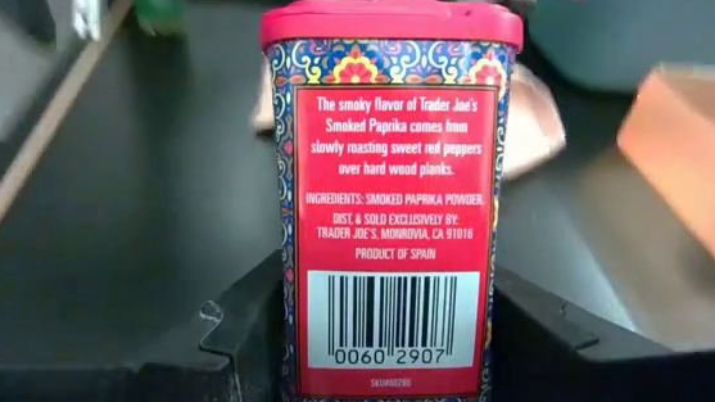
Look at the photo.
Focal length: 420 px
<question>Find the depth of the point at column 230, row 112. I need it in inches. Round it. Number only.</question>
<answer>13</answer>
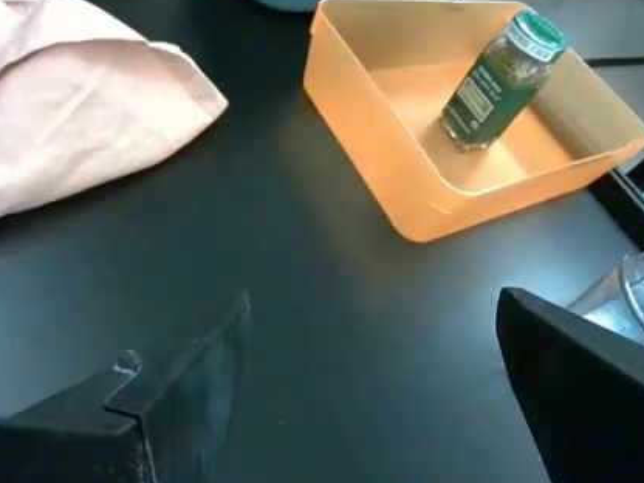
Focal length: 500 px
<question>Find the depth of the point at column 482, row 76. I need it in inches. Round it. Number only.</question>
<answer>15</answer>
